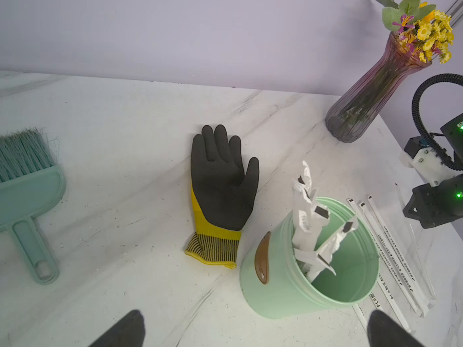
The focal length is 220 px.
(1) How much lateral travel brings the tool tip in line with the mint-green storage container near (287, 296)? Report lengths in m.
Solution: Right: 0.029 metres
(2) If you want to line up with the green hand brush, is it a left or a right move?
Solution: Left
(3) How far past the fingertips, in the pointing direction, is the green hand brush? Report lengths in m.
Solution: 0.184 metres
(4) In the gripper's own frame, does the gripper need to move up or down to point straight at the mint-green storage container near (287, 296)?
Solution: Down
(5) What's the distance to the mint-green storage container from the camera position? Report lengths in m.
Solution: 0.225 metres
